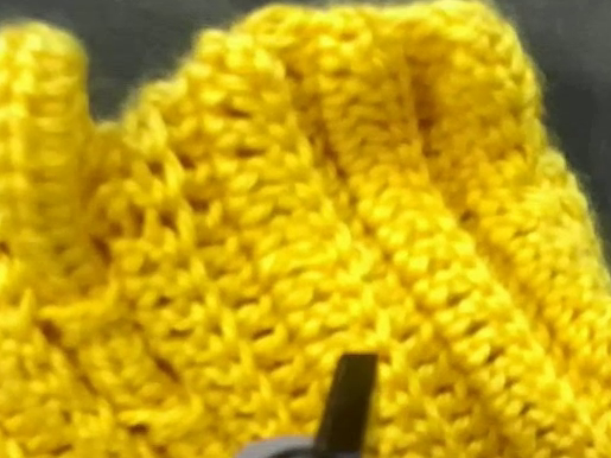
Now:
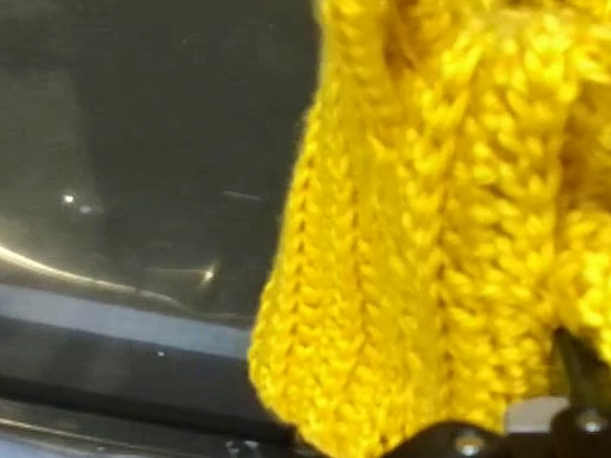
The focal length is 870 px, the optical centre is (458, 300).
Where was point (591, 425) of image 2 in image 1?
on the gripper
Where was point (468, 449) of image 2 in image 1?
on the gripper
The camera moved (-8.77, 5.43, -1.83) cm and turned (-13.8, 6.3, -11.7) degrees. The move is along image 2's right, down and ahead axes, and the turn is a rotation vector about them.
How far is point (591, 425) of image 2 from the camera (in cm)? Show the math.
Match in image 1: it moves with the camera, so can't triangulate
Depth by eye: about 12.7 cm
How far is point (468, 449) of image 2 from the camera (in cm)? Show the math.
Match in image 1: it moves with the camera, so can't triangulate
Depth by eye: about 11.8 cm
